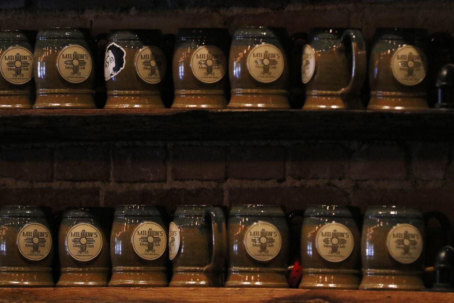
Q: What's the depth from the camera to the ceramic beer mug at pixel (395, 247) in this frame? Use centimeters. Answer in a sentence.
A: Looking through the camera, the ceramic beer mug at pixel (395, 247) is about 168.7 centimeters away.
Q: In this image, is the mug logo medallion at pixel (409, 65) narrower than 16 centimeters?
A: Yes
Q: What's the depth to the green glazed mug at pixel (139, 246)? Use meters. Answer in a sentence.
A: The estimated depth of the green glazed mug at pixel (139, 246) from the camera is 1.742 meters.
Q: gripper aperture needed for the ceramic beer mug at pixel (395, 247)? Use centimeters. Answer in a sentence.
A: The estimated width of the ceramic beer mug at pixel (395, 247) is 10.7 centimeters.
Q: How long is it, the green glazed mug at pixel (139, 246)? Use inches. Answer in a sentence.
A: The real-world length of the green glazed mug at pixel (139, 246) comes to approximately 5.4 inches.
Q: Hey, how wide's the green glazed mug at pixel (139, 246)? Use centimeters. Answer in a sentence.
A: A gripper closing on the green glazed mug at pixel (139, 246) needs an opening of about 9.7 centimeters.
